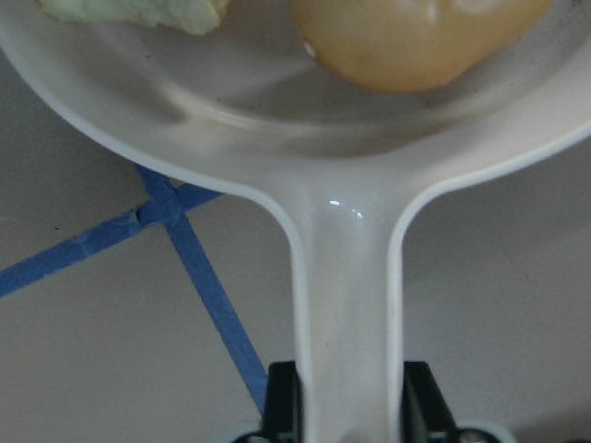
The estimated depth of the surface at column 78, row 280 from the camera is 0.233 metres.
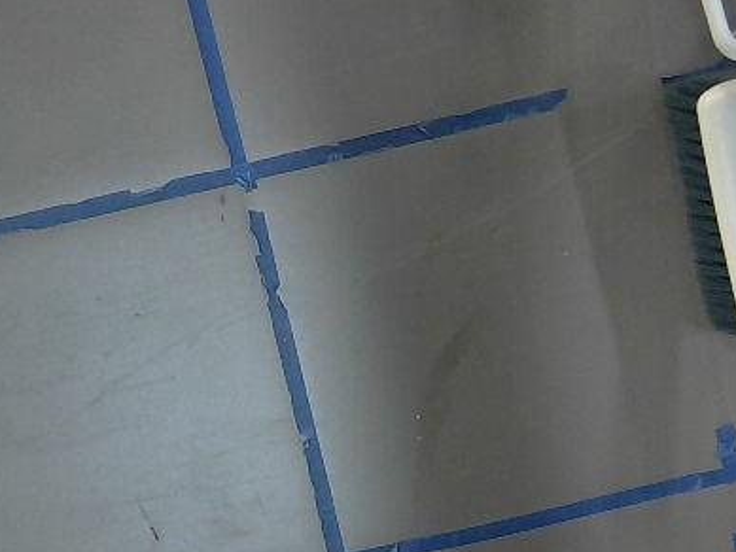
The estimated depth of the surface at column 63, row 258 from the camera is 0.489 metres.
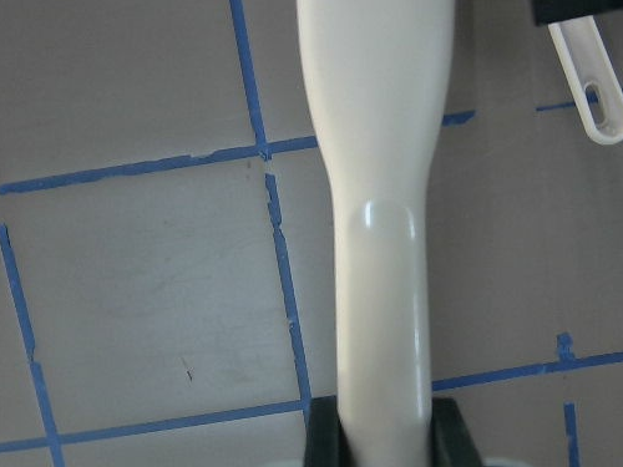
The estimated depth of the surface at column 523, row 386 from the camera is 0.526 metres.
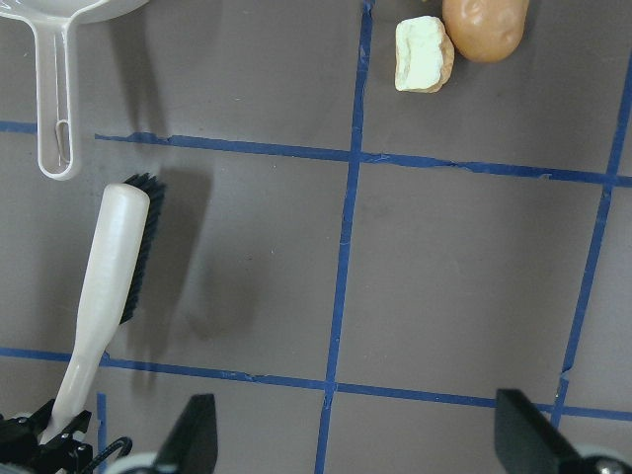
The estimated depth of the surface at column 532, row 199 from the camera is 0.431 metres.
